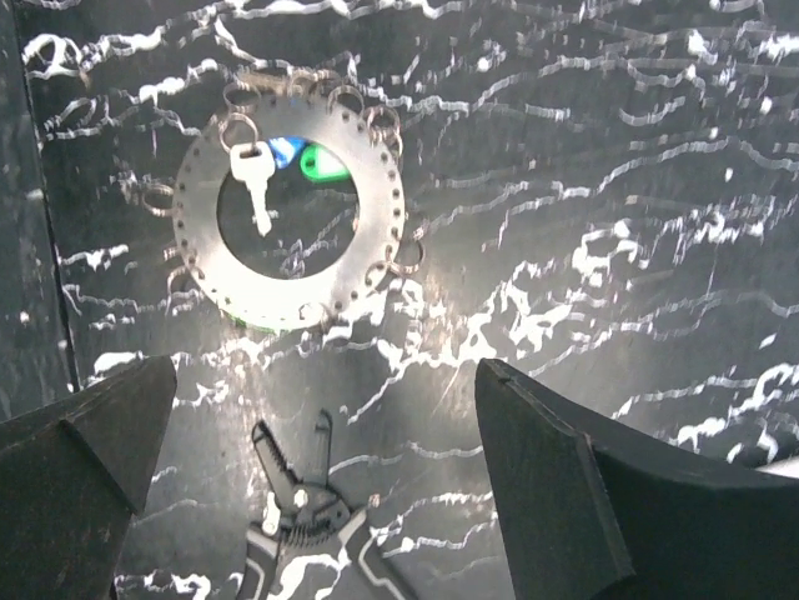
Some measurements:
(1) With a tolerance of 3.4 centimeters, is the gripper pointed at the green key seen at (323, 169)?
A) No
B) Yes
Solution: A)
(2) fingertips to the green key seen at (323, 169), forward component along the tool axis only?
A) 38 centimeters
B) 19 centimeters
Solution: B)
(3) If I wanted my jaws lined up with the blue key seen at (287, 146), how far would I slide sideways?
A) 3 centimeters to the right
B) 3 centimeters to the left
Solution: B)
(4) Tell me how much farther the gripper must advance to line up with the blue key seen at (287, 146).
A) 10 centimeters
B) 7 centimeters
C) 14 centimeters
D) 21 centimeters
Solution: D)
